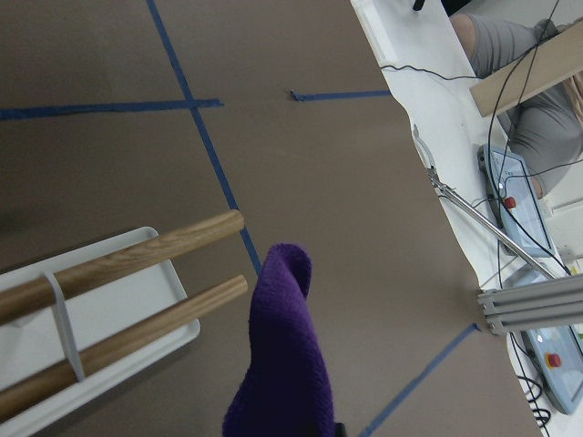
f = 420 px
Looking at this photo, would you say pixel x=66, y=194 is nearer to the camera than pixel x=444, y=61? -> Yes.
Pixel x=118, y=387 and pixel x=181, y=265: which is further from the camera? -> Pixel x=181, y=265.
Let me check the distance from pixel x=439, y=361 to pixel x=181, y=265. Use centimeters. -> 39.1 cm.
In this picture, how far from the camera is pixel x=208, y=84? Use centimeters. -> 48.7 cm.
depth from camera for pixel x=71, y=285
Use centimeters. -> 21.8 cm.
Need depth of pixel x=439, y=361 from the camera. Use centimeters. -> 58.5 cm.
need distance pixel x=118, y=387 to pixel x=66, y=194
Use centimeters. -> 16.4 cm.
